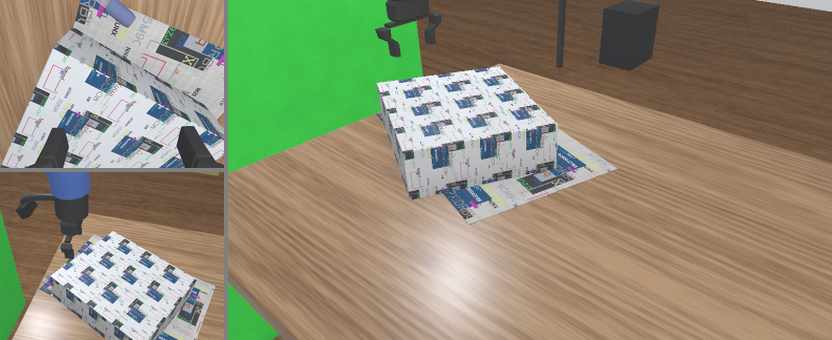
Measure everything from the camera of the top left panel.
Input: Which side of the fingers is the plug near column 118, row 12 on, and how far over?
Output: 0.1 cm to the left.
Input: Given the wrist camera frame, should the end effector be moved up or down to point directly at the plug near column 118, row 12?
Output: Up.
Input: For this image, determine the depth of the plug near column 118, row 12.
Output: 17.5 cm.
